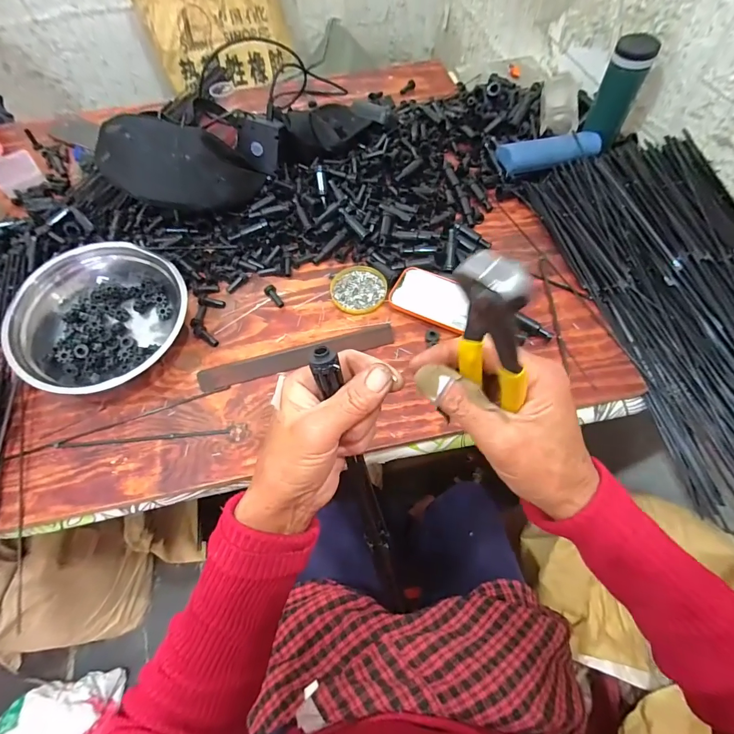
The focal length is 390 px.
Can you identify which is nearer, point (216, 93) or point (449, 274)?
point (449, 274)

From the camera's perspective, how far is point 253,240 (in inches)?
24.87

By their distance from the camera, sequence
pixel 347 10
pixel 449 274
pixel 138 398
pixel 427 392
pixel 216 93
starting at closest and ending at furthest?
pixel 427 392, pixel 138 398, pixel 449 274, pixel 216 93, pixel 347 10

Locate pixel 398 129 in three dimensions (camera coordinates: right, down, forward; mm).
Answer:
(61, -456, 745)

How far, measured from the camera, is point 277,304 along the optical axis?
58.7 centimetres

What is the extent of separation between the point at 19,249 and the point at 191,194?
298mm

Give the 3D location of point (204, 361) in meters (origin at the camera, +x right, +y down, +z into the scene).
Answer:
(-0.227, -0.008, 0.542)

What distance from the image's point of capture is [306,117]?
0.650 meters

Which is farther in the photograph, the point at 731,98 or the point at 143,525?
the point at 143,525

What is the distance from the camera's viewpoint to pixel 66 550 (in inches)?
32.01

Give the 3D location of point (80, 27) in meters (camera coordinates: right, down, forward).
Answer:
(-1.051, -1.244, 1.418)

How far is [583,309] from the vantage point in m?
0.561

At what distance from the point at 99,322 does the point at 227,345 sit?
0.606 feet

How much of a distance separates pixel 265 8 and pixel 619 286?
149.2 centimetres

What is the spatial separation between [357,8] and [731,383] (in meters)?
1.842

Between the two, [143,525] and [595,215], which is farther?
[143,525]

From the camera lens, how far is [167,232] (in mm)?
656

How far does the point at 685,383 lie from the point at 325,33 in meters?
1.817

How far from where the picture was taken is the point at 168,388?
526 millimetres

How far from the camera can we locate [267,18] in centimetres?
131.7

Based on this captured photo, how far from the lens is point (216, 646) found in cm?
27.2

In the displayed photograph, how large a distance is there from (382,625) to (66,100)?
224.3 cm

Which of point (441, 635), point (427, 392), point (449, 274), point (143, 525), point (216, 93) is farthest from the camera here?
point (143, 525)
